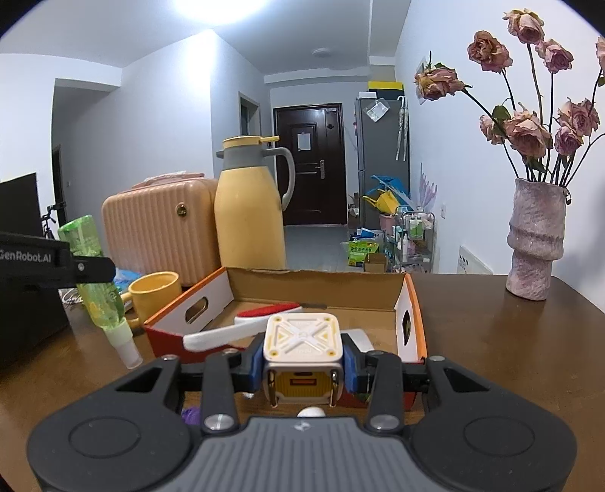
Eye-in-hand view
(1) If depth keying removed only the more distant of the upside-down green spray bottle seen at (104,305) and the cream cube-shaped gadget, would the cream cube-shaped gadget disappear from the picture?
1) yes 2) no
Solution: 2
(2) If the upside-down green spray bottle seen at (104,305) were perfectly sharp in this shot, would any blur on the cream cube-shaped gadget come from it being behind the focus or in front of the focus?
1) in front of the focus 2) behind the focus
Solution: 1
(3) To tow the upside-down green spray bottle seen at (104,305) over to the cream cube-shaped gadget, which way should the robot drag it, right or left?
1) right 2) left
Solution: 1
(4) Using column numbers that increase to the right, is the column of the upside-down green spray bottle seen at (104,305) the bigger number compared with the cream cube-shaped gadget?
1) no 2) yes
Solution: 1
